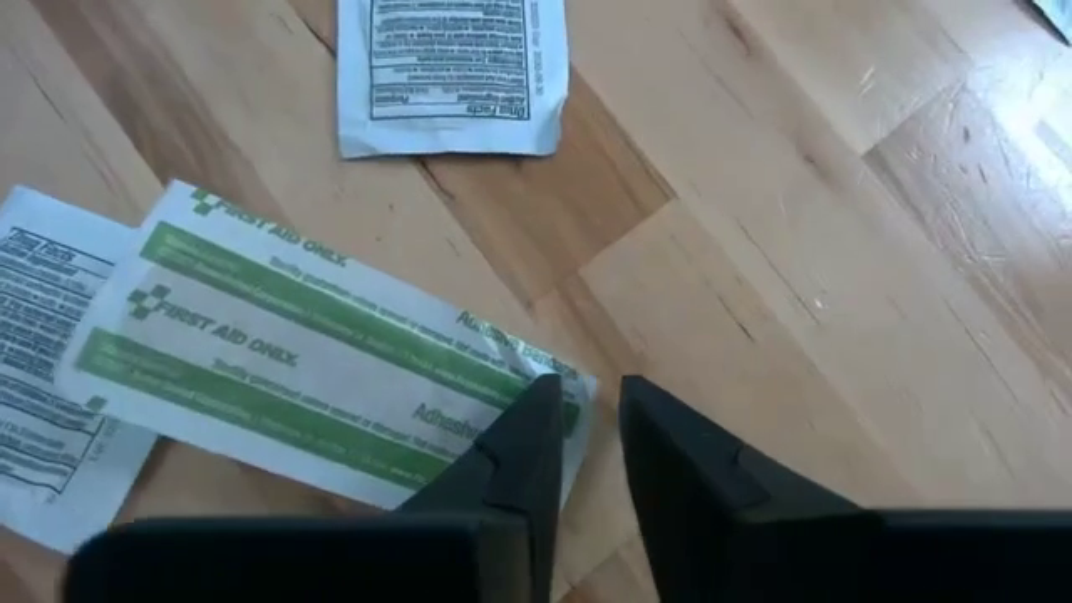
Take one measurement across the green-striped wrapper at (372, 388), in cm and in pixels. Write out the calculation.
True span ≈ 9.9 cm
Opposite edges: (108, 283), (576, 470)
Span in the image = √((576 - 108)² + (470 - 283)²) = 504 px
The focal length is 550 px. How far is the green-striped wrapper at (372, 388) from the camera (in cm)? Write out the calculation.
Depth = focal length · true span / span in the image = 550 · 9.9 / 504 = 10.8 cm
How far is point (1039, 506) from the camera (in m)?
0.124
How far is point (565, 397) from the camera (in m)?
0.113
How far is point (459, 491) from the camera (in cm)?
6.2
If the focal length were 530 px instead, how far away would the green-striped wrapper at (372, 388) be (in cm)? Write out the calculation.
Depth = focal length · true span / span in the image = 530 · 9.9 / 504 = 10.4 cm
